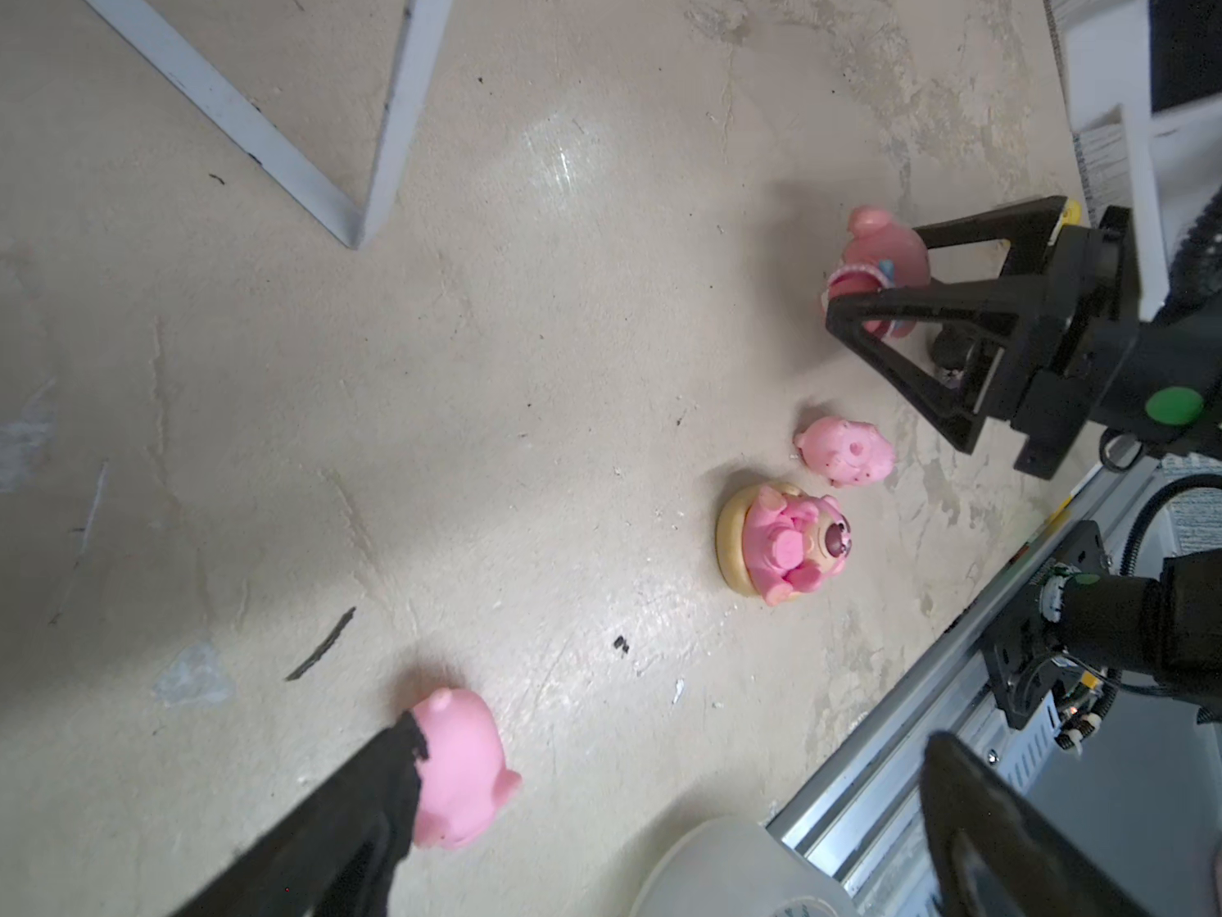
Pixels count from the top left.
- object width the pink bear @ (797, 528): 0.05 m.
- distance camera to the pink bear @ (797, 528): 0.25 m.
